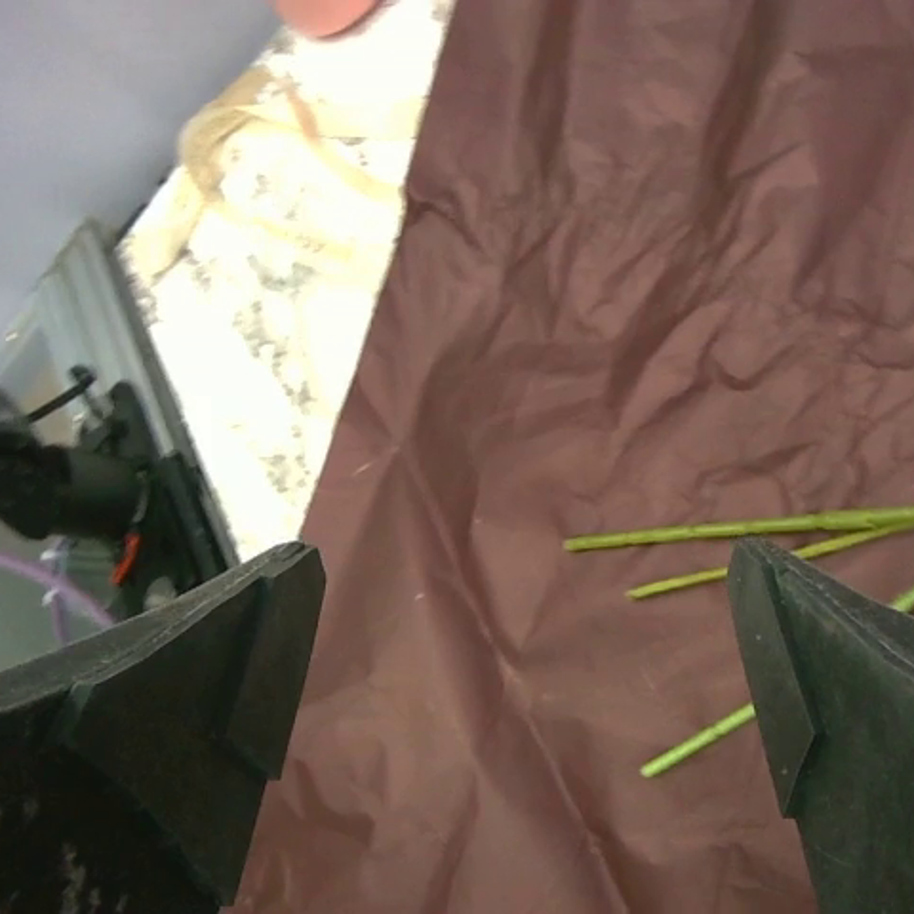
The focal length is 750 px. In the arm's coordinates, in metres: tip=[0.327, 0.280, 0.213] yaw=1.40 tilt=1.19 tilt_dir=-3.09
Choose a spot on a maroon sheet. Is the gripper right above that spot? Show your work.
Maroon sheet: pixel (743, 258)
Where the gripper would land: (762, 611)
Gap right in the picture ≈ 0.007 m (as if seen from straight overhead; perspective puts the point's pixel left of the landing spot)
Gap up in the picture ≈ 0.158 m
Picture right, in the arm's axes = (cos(yaw), sin(yaw)) = (cos(1.40), sin(1.40)) = (0.170, 0.985)
Picture up, in the arm's axes = (-sin(yaw), cos(yaw)) = (-0.985, 0.170)
Move = gap right × picture right + gap up × picture up = 0.007 × (0.170, 0.985) + 0.158 × (-0.985, 0.170) = (-0.154, 0.034) m
New position = tip + move = (0.327, 0.280) + (-0.154, 0.034) = (0.173, 0.314) m
Length of the move = √((-0.154)² + 0.034²) = 0.158 m
Lined up (within 0.02 m)? 0.158 ≥ 0.02, so no
